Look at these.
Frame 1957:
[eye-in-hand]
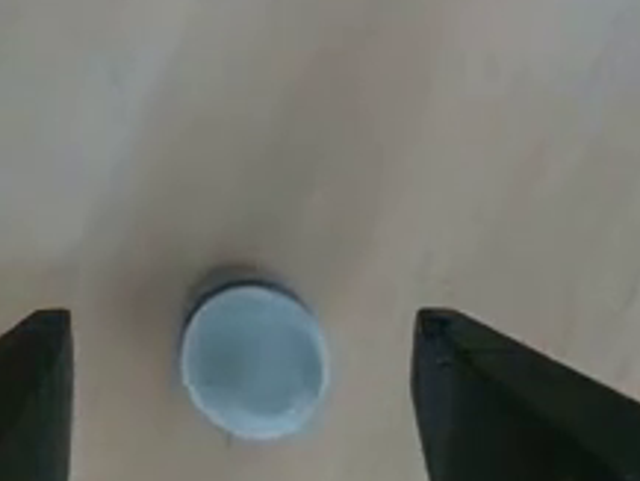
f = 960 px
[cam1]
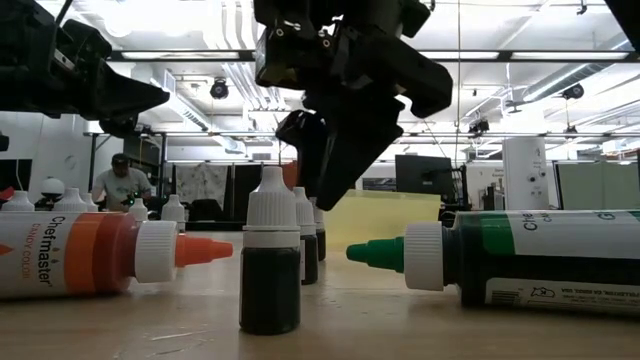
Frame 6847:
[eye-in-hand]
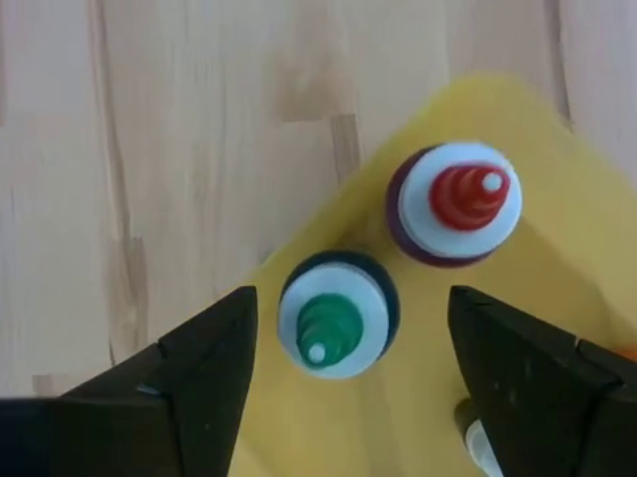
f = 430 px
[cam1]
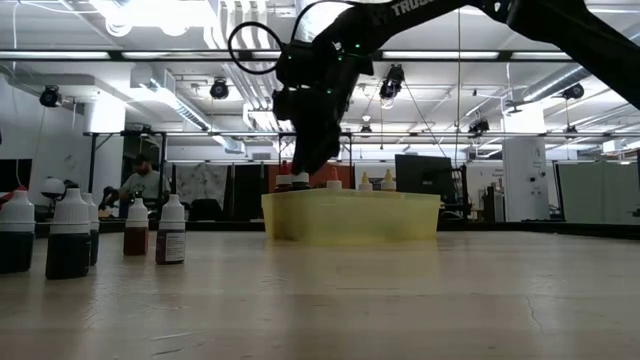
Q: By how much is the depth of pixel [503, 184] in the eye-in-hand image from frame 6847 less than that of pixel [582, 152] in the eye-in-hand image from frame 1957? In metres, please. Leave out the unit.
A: 0.070
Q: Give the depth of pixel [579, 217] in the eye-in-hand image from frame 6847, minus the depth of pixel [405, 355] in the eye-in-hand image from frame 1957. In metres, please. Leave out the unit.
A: 0.035
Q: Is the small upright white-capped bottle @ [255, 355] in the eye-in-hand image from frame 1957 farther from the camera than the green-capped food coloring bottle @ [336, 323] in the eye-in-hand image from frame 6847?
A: yes
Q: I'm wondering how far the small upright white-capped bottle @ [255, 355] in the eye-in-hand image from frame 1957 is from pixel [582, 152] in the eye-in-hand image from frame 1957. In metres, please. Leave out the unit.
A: 0.066
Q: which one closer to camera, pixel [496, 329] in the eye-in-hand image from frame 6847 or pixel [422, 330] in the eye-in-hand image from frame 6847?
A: pixel [496, 329] in the eye-in-hand image from frame 6847
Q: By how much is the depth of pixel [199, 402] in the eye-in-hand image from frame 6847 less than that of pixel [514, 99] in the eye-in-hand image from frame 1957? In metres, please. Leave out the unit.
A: 0.086
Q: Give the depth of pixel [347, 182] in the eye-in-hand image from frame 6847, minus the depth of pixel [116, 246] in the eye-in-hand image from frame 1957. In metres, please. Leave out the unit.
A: 0.056
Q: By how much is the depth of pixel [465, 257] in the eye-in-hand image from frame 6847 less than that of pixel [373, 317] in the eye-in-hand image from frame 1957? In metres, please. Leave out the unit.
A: 0.045
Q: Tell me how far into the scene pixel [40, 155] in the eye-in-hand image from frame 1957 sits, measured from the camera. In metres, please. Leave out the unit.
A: 0.142
